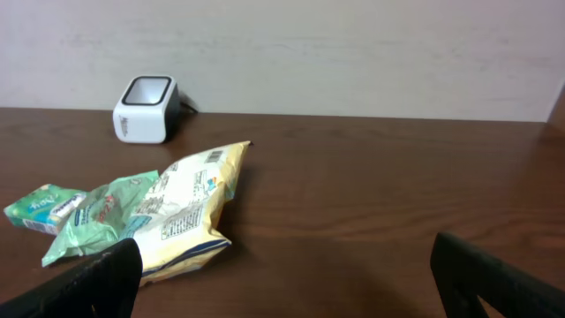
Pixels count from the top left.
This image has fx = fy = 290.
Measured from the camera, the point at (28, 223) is 0.31 metres away.
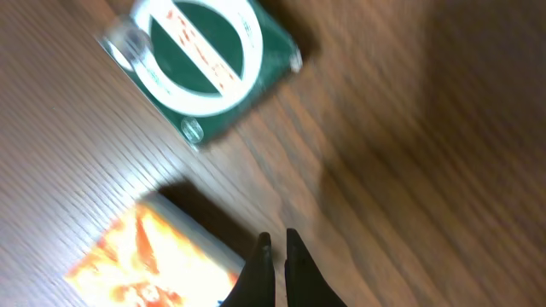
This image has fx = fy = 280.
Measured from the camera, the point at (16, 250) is 0.16 metres away.
